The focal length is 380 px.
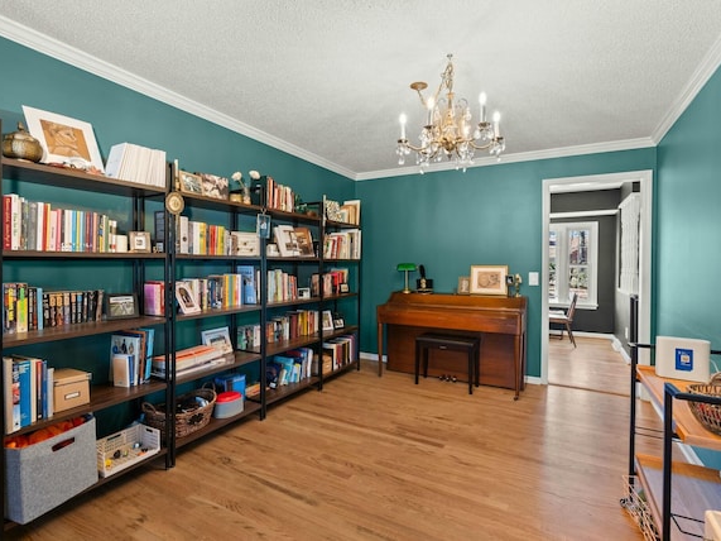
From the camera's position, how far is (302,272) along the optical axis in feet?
13.7

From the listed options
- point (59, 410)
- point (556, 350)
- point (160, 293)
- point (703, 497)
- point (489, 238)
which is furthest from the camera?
point (556, 350)

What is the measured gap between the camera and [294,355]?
12.4ft

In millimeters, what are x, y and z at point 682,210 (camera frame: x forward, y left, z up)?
(2835, -2398, 447)

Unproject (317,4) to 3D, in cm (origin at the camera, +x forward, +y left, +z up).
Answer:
(175, 20, 123)

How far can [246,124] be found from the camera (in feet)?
10.8

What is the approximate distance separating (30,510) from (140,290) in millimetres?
1261

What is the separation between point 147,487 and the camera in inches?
84.9

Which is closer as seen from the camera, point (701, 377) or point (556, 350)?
point (701, 377)

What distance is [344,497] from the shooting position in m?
2.10

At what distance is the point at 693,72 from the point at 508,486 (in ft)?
9.01

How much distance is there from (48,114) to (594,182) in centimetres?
458

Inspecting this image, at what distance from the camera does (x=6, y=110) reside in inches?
76.5

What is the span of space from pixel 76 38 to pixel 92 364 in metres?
1.85

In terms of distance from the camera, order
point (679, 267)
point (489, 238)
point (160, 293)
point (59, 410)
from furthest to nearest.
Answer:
point (489, 238) → point (679, 267) → point (160, 293) → point (59, 410)

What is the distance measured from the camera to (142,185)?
2184 millimetres

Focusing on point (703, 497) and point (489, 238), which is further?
point (489, 238)

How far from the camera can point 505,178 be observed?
427 centimetres

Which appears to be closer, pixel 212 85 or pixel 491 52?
pixel 491 52

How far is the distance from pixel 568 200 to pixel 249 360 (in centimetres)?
632

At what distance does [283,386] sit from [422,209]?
266 centimetres

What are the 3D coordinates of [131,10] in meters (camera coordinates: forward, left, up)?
(1.81, 1.10, 1.25)

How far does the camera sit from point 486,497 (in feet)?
6.88
